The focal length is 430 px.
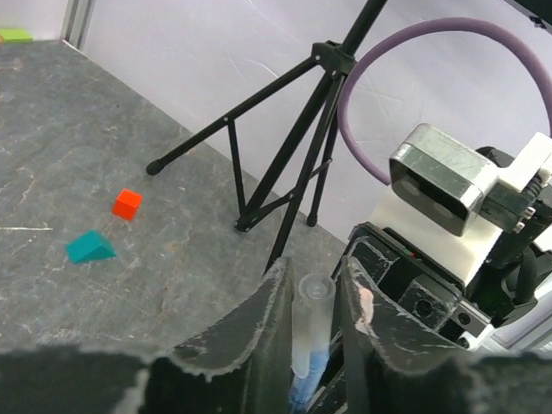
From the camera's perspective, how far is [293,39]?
0.705m

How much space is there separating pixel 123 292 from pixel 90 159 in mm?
224

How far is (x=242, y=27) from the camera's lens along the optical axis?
0.731 m

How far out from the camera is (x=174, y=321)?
486mm

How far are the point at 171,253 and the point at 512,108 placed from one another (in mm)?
530

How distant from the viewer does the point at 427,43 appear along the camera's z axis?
62.9cm

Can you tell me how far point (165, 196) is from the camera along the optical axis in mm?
635

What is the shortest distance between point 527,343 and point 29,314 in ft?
2.503

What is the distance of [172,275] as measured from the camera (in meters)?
0.533

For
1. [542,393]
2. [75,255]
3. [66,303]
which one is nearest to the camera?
[542,393]

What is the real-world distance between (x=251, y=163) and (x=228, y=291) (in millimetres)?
312

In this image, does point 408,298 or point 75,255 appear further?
point 75,255

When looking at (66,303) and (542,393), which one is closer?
(542,393)

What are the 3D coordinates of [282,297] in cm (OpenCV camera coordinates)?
(0.2, 2.3, 10.8)

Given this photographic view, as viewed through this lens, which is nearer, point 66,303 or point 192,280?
point 66,303

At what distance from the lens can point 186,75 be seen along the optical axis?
2.634 ft

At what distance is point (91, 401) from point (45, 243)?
1.675 ft

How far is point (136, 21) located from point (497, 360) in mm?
883

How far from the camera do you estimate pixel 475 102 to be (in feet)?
2.071

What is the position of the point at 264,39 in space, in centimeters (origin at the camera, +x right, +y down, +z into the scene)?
(-1.7, -27.7, 72.4)

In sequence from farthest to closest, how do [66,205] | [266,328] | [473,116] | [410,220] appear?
[473,116] > [66,205] > [410,220] > [266,328]

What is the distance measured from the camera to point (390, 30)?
0.647m

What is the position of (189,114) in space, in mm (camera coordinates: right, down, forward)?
(-159, -172, 829)
